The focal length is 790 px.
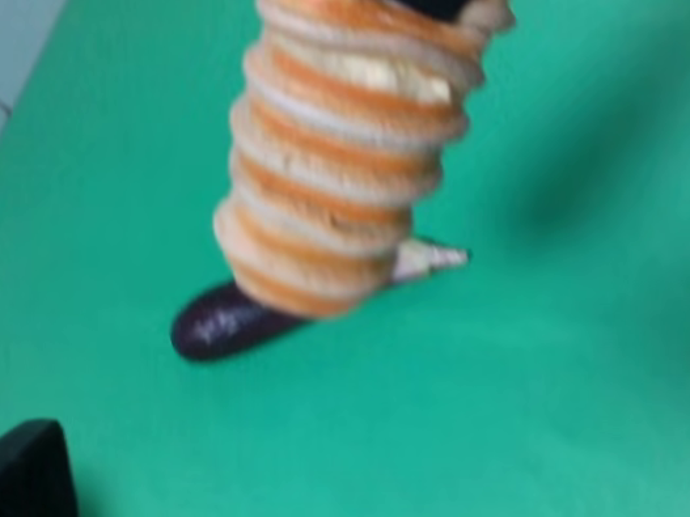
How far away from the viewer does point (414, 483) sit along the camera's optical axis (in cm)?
41.3

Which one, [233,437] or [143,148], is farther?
[143,148]

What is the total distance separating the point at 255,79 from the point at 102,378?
307mm

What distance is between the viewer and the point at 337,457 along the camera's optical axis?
43.1cm

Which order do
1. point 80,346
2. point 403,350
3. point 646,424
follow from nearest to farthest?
point 646,424, point 403,350, point 80,346

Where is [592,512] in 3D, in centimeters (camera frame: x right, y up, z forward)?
(11.9, -12.2, 38.4)

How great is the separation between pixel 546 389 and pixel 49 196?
1.209 ft

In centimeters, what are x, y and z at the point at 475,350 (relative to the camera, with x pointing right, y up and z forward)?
(7.1, -5.0, 43.3)

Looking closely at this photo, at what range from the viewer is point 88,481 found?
0.467m

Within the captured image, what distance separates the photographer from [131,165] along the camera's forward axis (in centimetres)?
55.8

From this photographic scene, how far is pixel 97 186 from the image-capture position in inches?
22.05

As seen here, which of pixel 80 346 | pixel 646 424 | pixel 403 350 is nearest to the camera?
pixel 646 424

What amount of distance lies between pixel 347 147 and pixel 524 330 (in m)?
0.223

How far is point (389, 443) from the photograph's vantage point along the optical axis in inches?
16.76

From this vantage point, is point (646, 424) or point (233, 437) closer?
point (646, 424)

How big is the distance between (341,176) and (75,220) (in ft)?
1.176

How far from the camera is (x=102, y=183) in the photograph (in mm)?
560

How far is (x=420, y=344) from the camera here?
443 millimetres

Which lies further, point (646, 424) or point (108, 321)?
point (108, 321)

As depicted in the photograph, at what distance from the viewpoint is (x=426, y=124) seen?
24.0cm

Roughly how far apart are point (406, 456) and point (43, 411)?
232 mm

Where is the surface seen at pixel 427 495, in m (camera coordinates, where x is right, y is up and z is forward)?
(0.042, -0.122, 0.409)

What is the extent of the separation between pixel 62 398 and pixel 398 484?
0.221m
